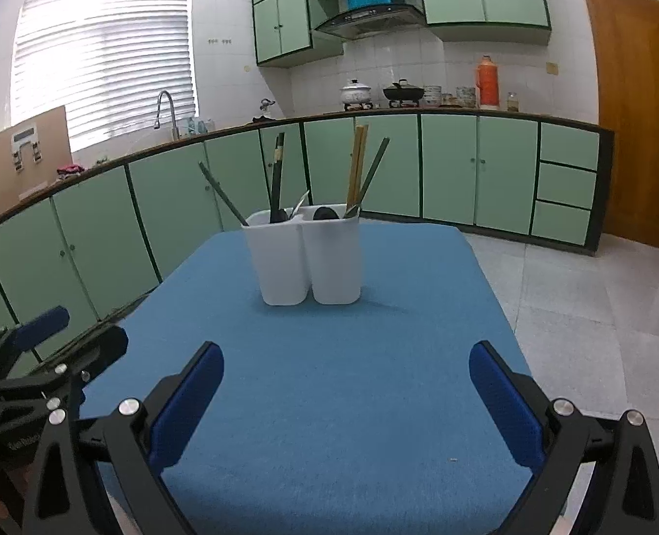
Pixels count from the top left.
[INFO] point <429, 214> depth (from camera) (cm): 187.8
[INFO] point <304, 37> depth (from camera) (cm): 182.5
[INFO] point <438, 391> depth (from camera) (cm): 26.1
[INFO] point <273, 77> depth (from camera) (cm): 239.3
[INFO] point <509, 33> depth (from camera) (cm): 118.3
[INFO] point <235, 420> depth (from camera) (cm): 25.6
